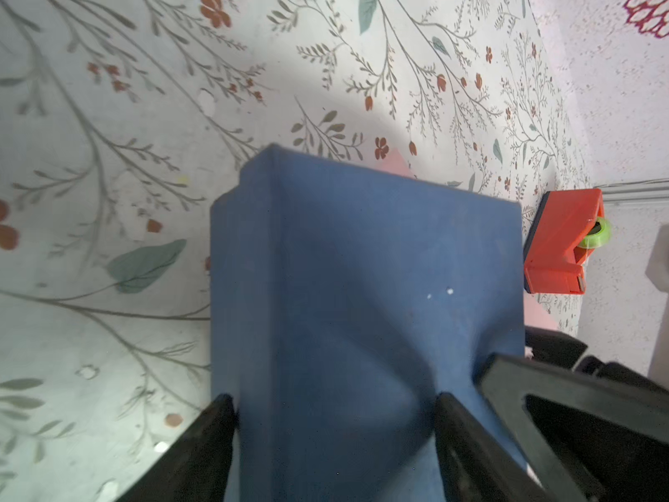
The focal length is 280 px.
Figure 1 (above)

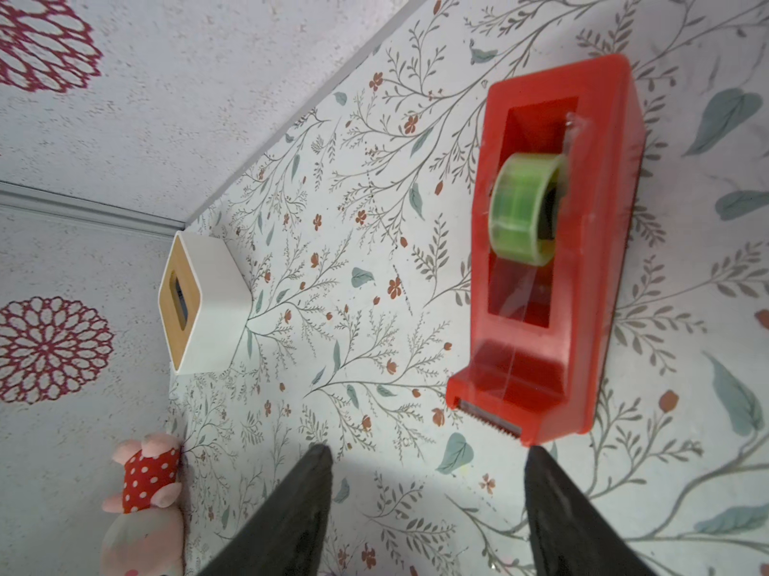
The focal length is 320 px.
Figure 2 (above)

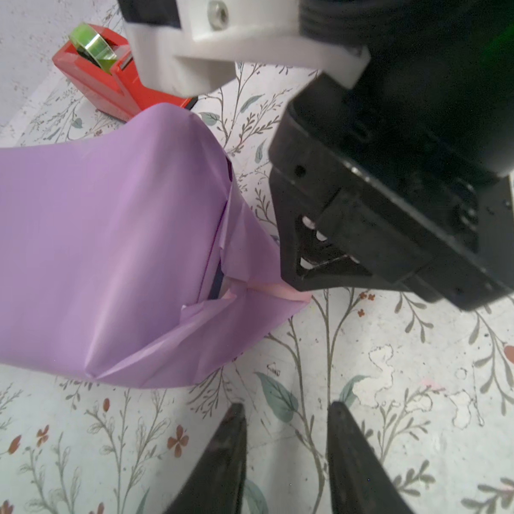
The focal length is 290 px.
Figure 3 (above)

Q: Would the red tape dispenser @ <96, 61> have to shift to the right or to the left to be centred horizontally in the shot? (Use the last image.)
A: right
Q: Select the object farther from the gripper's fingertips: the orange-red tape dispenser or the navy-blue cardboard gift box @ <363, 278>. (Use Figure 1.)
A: orange-red tape dispenser
